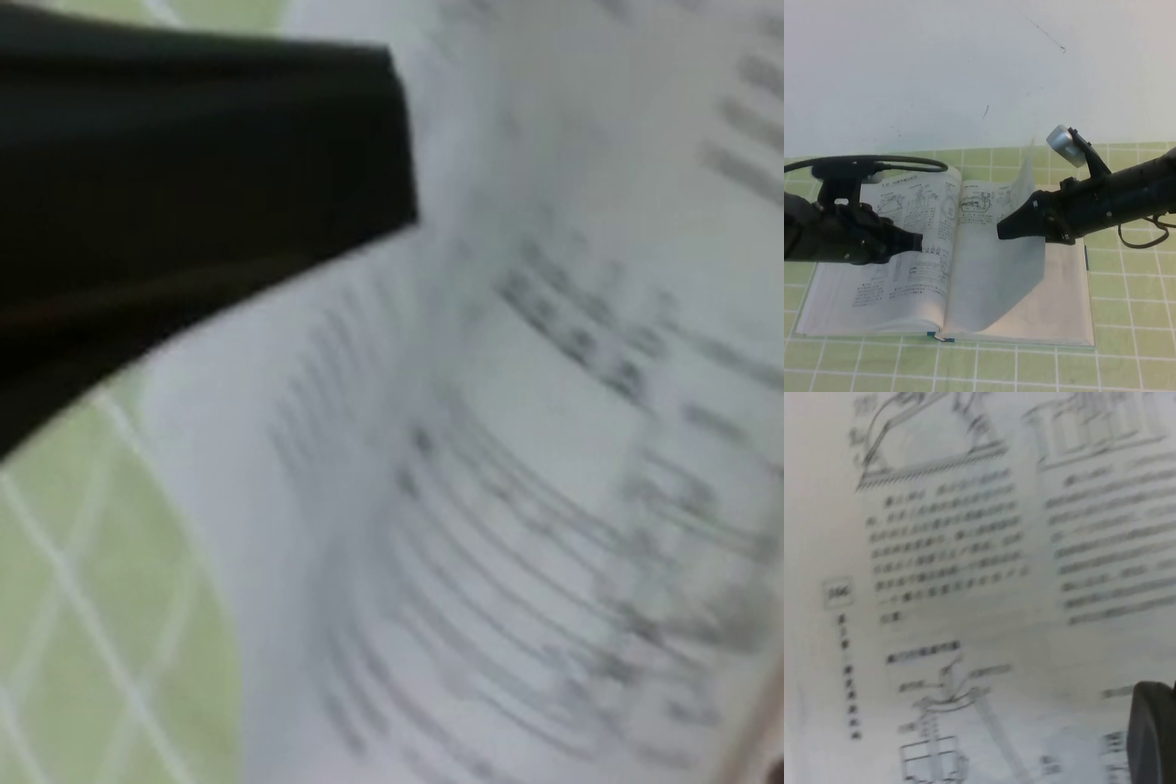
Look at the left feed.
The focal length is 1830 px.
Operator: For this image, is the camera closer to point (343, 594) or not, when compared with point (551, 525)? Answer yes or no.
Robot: no
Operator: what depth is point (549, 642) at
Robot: 23.0 centimeters
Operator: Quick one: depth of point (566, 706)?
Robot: 23.1 centimeters
